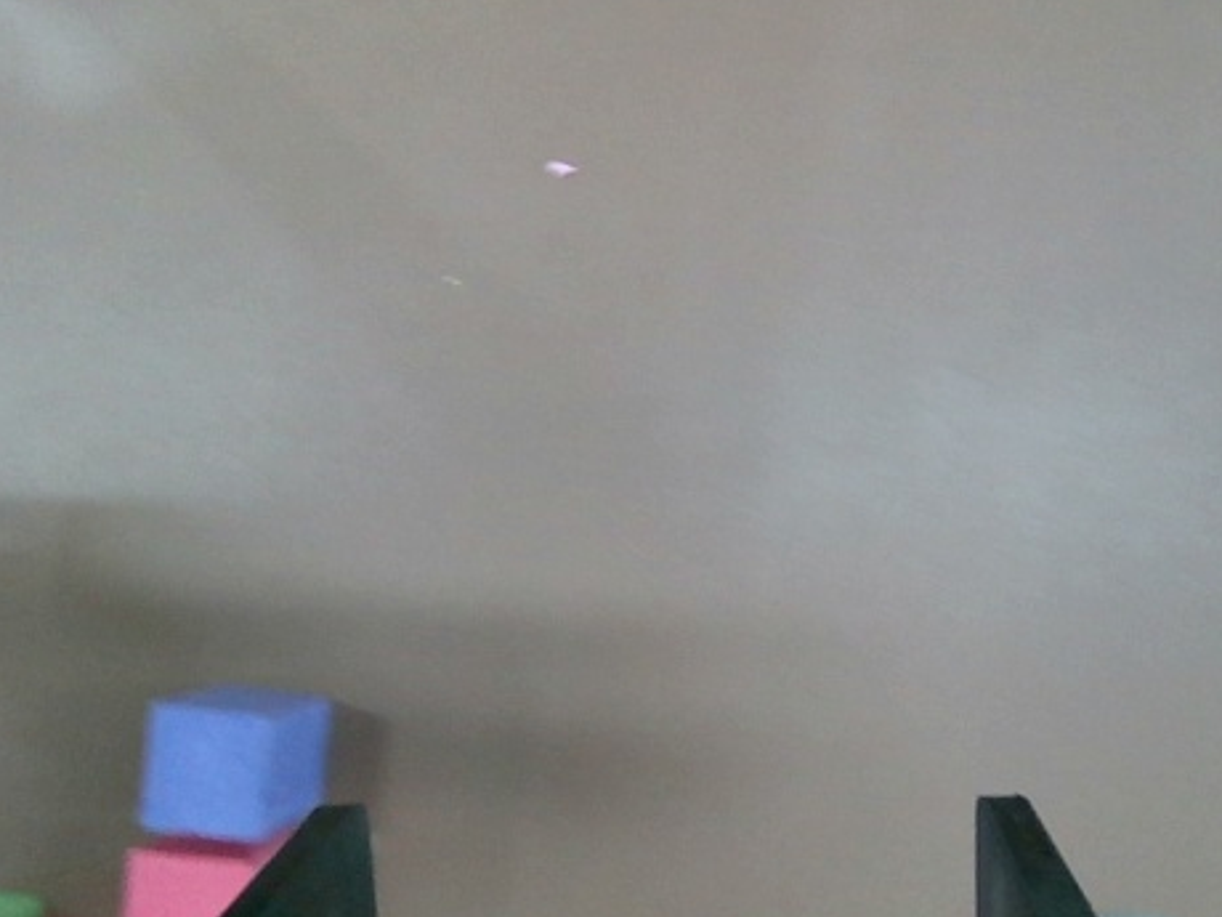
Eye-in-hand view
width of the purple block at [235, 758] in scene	87 millimeters
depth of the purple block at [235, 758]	482 millimeters
